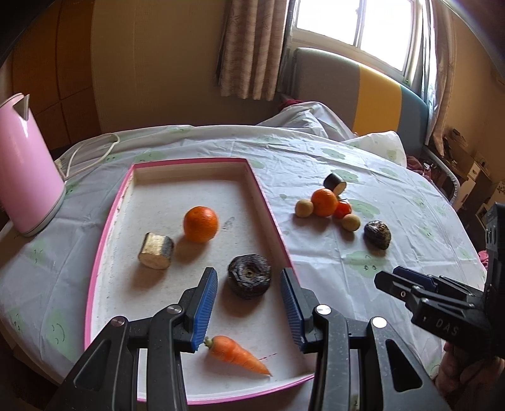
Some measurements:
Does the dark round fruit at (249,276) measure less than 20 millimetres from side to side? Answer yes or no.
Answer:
No.
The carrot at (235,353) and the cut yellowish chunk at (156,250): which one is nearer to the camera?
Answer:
The nearer one is the carrot.
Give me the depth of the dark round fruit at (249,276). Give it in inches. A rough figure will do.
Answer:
That's 7 inches.
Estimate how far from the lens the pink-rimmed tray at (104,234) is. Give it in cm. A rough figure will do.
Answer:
Around 17 centimetres.
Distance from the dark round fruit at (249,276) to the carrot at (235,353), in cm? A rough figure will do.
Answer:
Around 7 centimetres, point to point.
